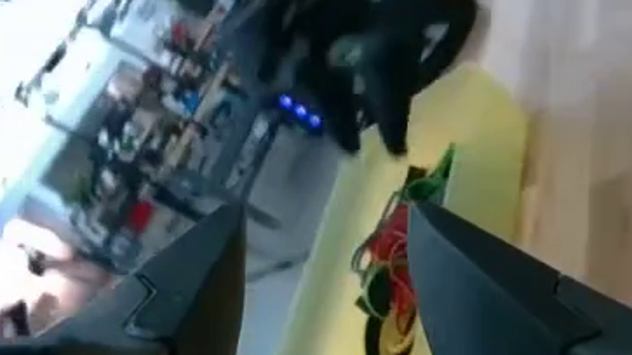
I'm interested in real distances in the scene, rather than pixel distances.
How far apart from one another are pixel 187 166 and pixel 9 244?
1390 millimetres

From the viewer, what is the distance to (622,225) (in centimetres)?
33.3

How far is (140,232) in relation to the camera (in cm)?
422.7

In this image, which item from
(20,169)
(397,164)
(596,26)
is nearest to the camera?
(596,26)

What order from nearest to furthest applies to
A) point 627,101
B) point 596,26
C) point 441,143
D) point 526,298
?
point 526,298 → point 627,101 → point 596,26 → point 441,143

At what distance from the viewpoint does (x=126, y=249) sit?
13.723 ft

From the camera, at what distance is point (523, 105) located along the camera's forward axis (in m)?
0.479

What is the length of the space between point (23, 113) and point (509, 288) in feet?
15.027

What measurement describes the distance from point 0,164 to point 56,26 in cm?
115.0

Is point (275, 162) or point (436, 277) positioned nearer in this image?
point (436, 277)

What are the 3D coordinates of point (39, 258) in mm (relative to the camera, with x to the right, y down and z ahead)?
(-2002, 583, 4011)

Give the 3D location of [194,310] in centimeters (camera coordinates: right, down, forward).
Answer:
(-1.4, 1.5, 6.6)

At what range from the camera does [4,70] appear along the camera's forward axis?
4126 mm

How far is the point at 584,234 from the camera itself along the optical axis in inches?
14.01

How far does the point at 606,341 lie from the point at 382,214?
0.497 meters

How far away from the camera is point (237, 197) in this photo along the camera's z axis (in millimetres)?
4022

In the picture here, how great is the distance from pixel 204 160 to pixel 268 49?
3762 mm

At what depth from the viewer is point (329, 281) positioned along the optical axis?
53.2cm

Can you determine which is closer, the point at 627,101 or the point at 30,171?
the point at 627,101

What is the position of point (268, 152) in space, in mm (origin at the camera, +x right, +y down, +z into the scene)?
(-349, -189, 4121)

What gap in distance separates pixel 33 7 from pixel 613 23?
4.545 meters

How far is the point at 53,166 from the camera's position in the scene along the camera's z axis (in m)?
4.090

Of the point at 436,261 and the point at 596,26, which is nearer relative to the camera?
the point at 436,261
